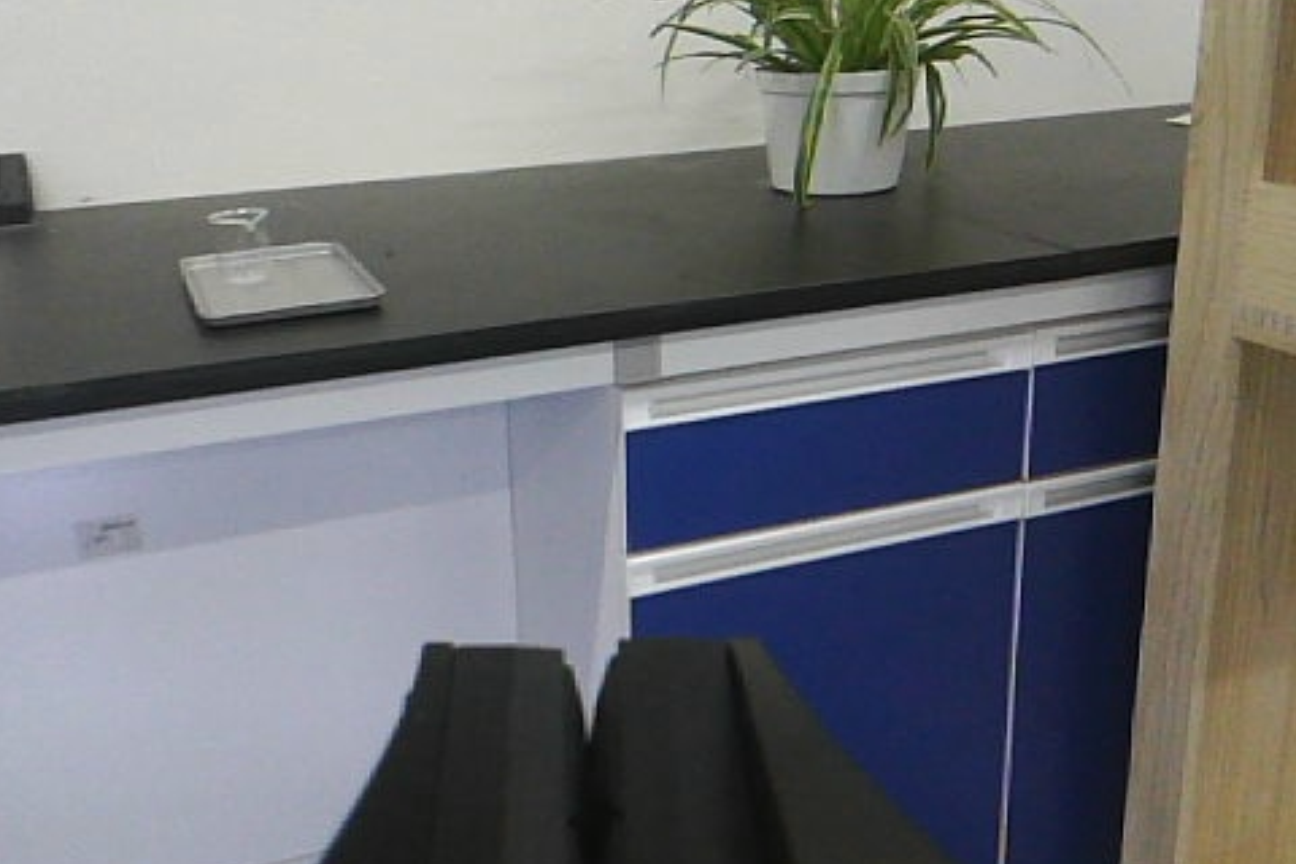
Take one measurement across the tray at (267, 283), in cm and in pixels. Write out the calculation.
Actual size ≈ 15.0 cm
Edge pixels: (190, 293), (369, 271)
Apparent size = √((369 − 190)² + (293 − 271)²) = 180 px
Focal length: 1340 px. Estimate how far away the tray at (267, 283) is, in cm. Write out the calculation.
Depth = focal length × actual size ÷ apparent size = 1340 × 15.0 ÷ 180 = 111.7 cm
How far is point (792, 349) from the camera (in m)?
1.11
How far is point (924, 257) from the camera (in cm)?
117.6
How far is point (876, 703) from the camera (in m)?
1.26
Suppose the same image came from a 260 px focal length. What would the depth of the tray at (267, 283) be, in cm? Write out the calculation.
Depth = focal length × actual size ÷ apparent size = 260 × 15.0 ÷ 180 = 21.7 cm
